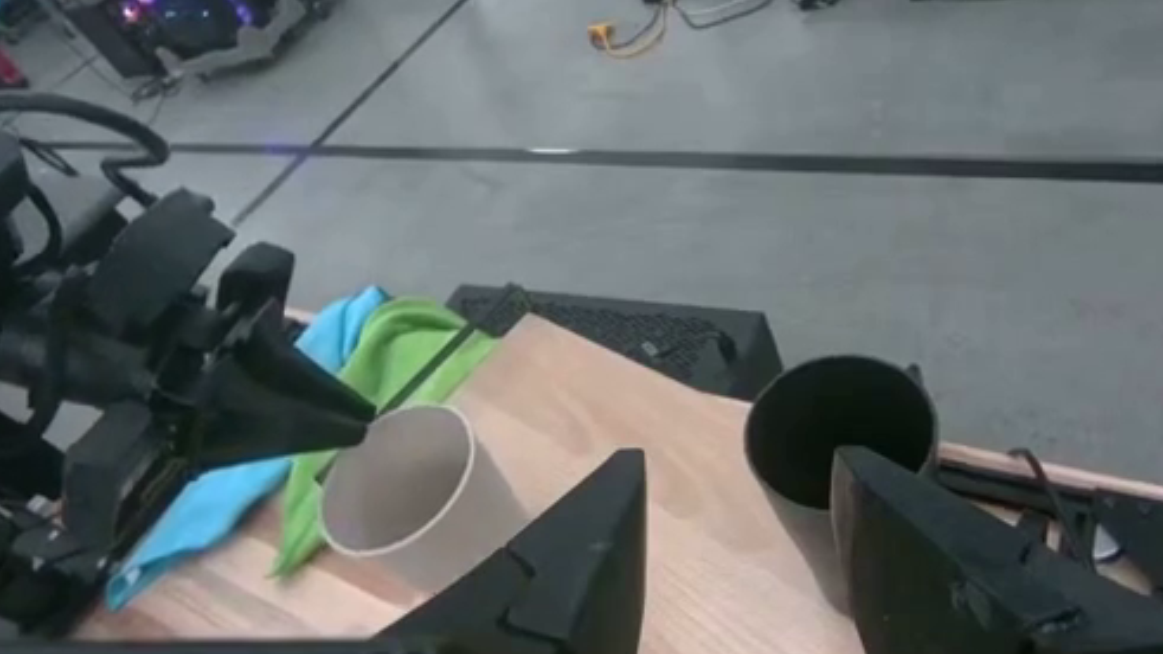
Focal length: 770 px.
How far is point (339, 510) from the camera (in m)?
0.39
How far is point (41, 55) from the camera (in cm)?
538.6
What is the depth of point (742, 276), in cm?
205.5
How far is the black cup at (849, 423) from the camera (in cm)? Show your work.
Actual size ≈ 7.8 cm
Endpoints: (748, 460), (927, 396)
Size in pixels = sqrt((927 - 748)^2 + (460 - 396)^2) = 190 px
Distance = focal length * actual size / size in pixels = 770 * 7.8 / 190 = 31.6 cm
